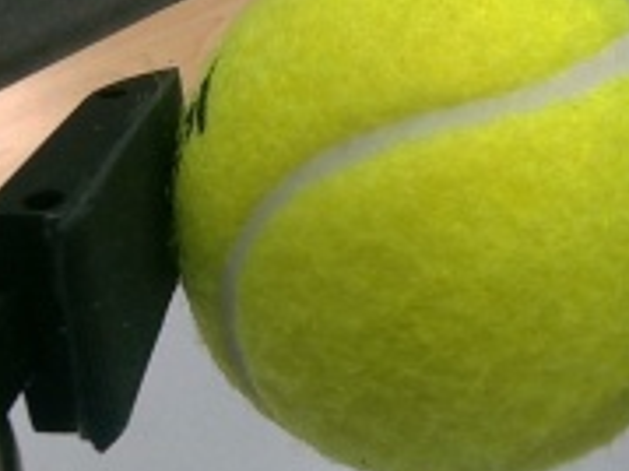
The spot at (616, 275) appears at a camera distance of 7.8 centimetres.
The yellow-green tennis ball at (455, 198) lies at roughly 7.6 centimetres from the camera.
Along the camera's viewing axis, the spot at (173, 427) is 29.3 centimetres out.
